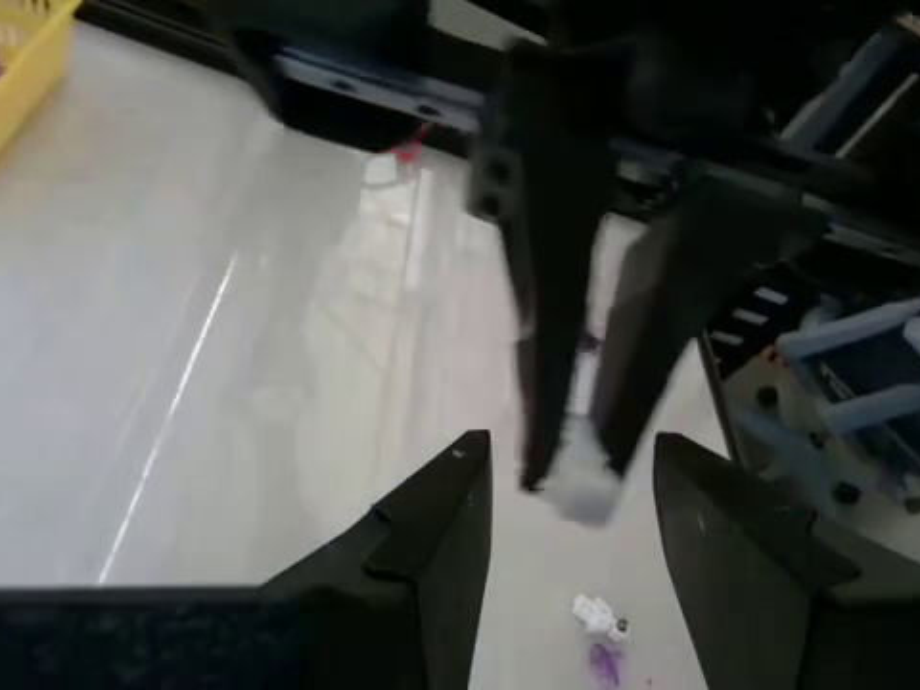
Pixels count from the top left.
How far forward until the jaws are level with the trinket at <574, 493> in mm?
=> It's 16 millimeters.
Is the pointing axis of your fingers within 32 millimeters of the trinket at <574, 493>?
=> Yes.
